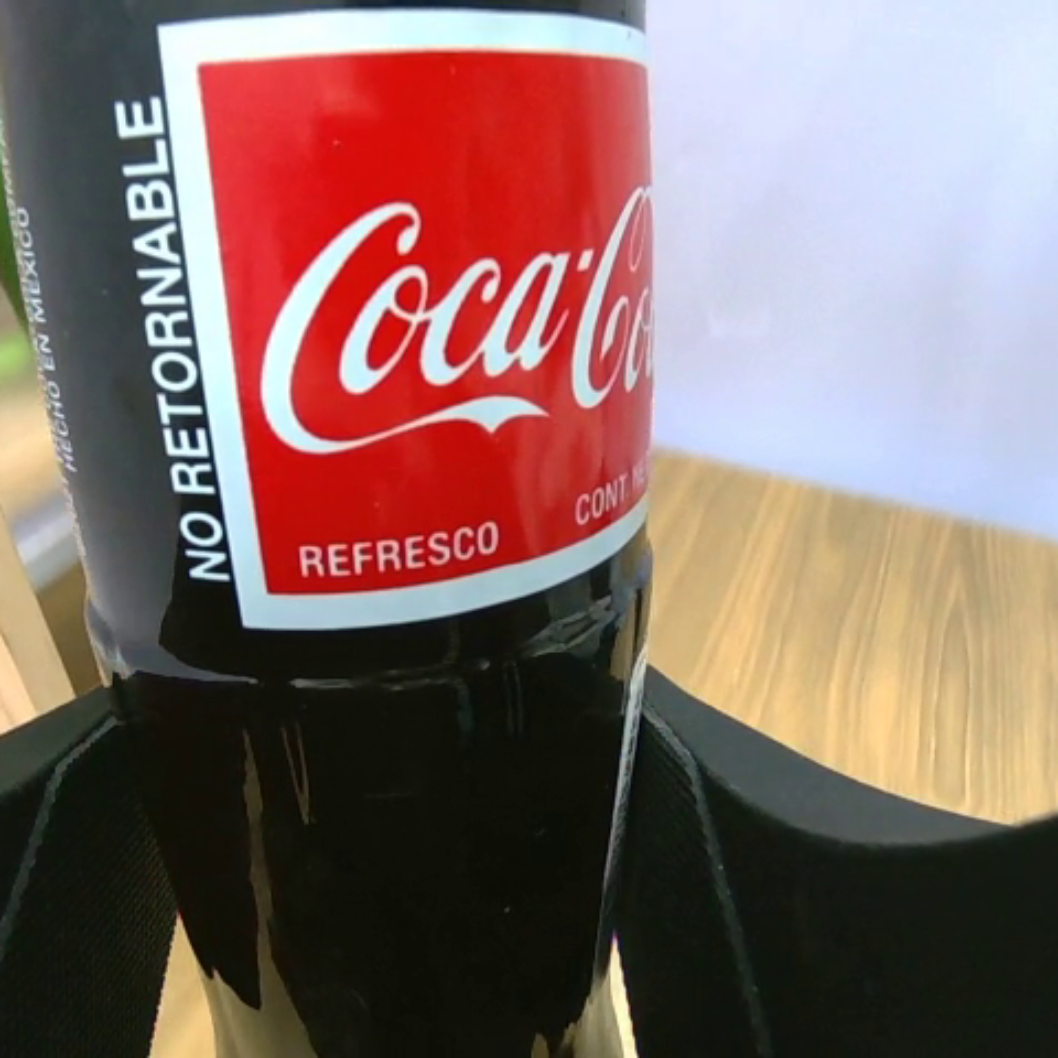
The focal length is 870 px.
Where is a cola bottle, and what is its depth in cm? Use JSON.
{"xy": [333, 243], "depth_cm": 6.2}
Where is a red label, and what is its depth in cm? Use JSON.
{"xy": [413, 188], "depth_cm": 6.2}
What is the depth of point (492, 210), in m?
0.064
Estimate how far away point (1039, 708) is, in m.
0.438
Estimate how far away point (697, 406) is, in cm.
67.8
